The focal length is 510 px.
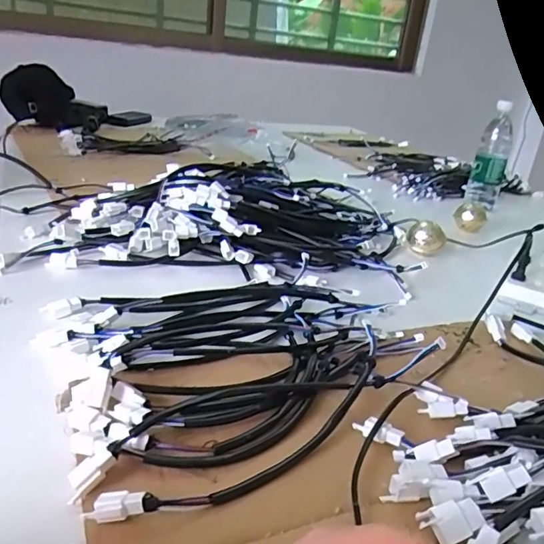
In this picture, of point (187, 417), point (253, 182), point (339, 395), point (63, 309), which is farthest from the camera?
point (253, 182)

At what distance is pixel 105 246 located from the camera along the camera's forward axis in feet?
2.255

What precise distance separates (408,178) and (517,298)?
0.633 meters

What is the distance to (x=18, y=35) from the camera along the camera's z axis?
2.006 metres

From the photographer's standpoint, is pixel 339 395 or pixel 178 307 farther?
pixel 178 307

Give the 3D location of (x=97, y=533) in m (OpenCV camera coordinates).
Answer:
(-0.106, 0.159, 0.311)

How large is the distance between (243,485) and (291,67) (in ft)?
8.387

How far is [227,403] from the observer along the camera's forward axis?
1.363 ft

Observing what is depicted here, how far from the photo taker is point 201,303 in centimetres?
57.9

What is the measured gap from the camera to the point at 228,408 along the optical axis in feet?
1.358

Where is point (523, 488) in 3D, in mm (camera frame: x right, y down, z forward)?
(163, 140, 330)

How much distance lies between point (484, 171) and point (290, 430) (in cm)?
90.7

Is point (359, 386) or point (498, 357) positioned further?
point (498, 357)

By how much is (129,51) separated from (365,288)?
1.858 m

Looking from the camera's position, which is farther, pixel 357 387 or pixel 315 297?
pixel 315 297

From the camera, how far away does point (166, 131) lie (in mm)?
1498

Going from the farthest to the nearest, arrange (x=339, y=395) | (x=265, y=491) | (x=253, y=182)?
(x=253, y=182), (x=339, y=395), (x=265, y=491)

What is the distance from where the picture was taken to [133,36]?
7.388 ft

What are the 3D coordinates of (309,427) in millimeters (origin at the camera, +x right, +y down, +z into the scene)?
(30, 126, 412)

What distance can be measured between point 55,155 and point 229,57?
1468 mm

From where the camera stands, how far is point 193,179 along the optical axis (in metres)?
0.782

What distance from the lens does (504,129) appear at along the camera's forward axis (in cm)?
108.0

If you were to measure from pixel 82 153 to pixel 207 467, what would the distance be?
0.982m
